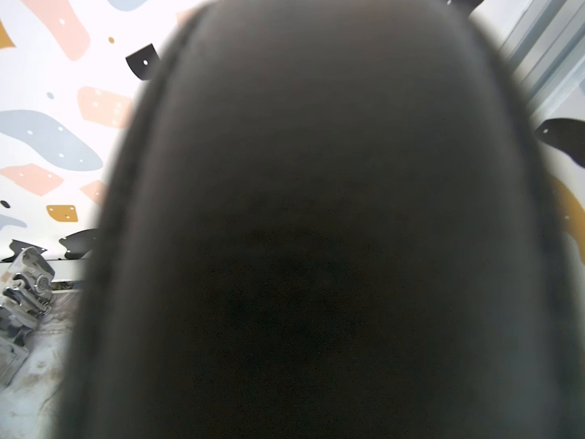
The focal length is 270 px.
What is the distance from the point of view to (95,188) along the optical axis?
198 mm

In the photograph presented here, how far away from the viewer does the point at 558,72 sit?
196 millimetres

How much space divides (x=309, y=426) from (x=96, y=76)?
0.193 m

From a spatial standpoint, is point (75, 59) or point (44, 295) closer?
point (75, 59)

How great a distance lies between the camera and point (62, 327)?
18.9cm

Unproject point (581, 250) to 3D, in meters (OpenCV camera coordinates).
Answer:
(0.189, 0.019, 0.200)

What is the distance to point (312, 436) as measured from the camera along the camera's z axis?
0.063 metres

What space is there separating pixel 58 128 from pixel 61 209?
7.2 cm

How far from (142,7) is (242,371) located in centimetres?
17.0

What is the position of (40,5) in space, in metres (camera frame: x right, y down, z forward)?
(-0.127, -0.100, 0.123)

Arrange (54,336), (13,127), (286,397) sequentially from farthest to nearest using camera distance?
(54,336), (13,127), (286,397)

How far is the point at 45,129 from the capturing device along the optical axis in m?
0.161

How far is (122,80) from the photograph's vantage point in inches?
6.09

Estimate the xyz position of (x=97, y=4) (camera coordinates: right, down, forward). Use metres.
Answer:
(-0.101, -0.103, 0.129)

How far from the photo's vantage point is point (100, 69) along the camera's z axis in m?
0.148

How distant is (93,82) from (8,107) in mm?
54

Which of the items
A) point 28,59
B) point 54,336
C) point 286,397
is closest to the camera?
point 286,397

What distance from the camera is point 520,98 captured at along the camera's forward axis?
21.3 centimetres

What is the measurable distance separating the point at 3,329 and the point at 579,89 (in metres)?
0.395

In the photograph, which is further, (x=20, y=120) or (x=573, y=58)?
(x=573, y=58)

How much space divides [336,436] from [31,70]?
0.724ft

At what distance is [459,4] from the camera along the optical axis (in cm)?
18.0

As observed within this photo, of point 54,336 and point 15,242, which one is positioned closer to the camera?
point 54,336
